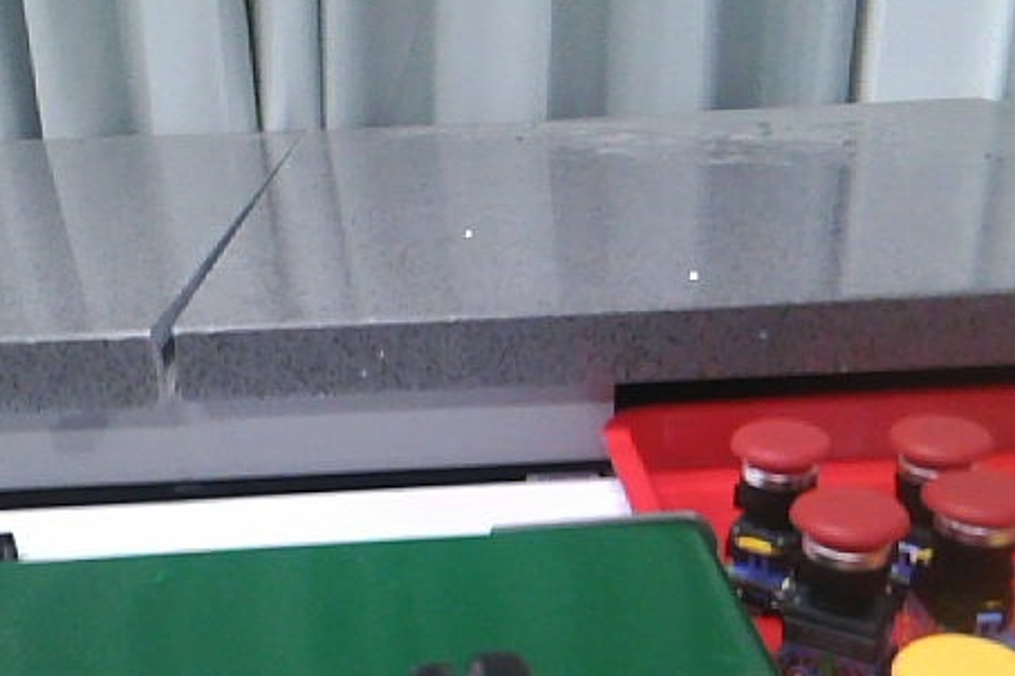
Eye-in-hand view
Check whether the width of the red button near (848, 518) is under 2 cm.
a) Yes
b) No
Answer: b) No
